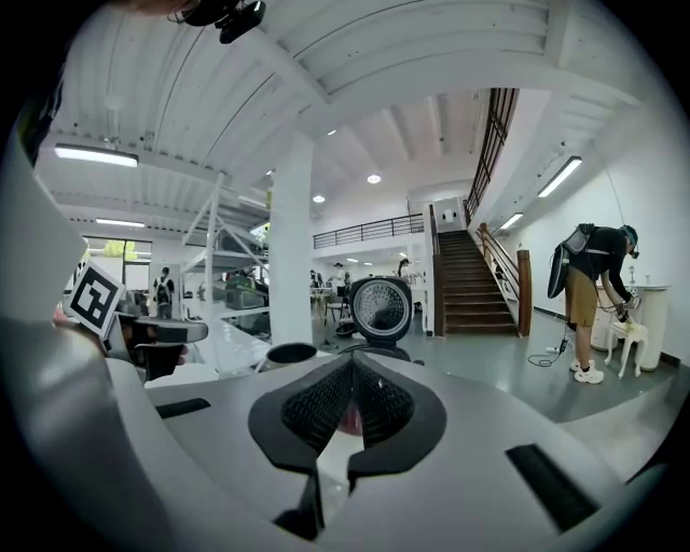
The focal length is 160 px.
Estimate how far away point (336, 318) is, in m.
3.696
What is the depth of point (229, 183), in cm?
194.0
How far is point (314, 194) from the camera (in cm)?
668.2
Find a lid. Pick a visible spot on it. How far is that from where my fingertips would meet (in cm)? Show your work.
Where the fingertips would meet: pixel (342, 350), depth ≈ 10.7 cm
Lid: pixel (377, 306), depth ≈ 64.9 cm
Forward = object depth - fingertip depth = 64.9 - 10.7 = 54.2 cm
Right of the fingertips ≈ 11.0 cm
Down from the fingertips ≈ 7.9 cm
Total distance = √(forward² + right² + down²) = √(54.2² + 11.0² + 7.9²) = 55.9 cm
